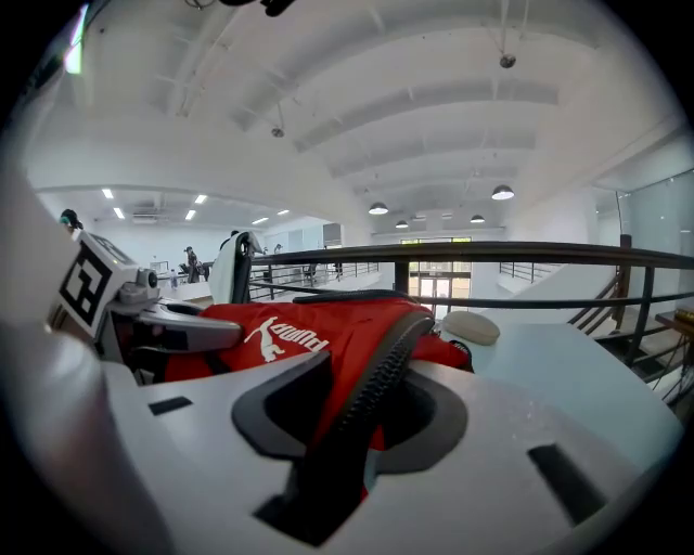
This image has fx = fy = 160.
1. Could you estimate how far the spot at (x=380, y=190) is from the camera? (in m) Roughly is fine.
5.5 m
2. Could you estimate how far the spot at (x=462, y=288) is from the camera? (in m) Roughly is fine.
6.8 m
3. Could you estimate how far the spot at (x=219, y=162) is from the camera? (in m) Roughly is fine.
2.2 m
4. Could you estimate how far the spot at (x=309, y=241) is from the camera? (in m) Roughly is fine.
6.6 m
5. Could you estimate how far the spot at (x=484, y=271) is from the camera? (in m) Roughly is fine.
6.0 m
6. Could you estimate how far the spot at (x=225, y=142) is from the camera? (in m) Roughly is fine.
2.1 m
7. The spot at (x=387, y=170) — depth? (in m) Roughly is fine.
4.5 m
